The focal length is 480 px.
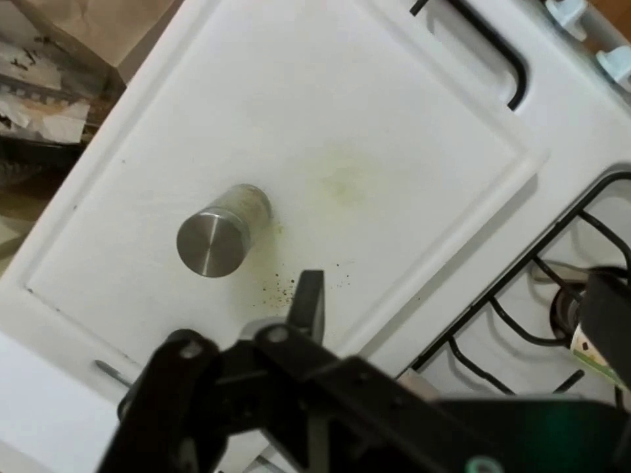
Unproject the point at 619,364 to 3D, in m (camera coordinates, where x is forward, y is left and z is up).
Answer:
(0.129, -0.086, -0.036)

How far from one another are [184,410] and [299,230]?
31.7 cm

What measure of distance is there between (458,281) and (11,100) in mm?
543

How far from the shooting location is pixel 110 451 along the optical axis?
0.084 m

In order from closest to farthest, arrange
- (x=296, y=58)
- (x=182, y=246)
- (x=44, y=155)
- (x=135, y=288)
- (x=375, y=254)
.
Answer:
(x=182, y=246) → (x=296, y=58) → (x=375, y=254) → (x=135, y=288) → (x=44, y=155)

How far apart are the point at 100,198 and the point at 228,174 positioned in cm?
11.1

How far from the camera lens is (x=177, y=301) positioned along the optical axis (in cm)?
43.9

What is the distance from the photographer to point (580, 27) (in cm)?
40.6

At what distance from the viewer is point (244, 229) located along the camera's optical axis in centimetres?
31.8

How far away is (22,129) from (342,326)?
1.408 feet

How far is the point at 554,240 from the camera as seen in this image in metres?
0.447

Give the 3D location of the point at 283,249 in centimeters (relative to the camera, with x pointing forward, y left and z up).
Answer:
(41.3, 2.6, -1.1)

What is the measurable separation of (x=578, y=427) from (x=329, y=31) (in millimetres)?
332

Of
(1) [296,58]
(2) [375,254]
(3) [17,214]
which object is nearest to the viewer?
(1) [296,58]

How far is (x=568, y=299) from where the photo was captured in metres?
0.459

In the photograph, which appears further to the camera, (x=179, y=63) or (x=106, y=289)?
(x=106, y=289)

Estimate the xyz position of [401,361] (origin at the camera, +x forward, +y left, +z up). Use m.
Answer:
(0.485, -0.088, -0.128)

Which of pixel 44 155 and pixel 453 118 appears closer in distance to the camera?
pixel 453 118

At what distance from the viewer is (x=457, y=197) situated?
0.385 metres

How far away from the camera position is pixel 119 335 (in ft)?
1.502

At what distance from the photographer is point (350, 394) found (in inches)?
3.42

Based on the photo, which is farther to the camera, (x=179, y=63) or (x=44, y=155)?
(x=44, y=155)

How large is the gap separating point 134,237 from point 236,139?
12.5 centimetres
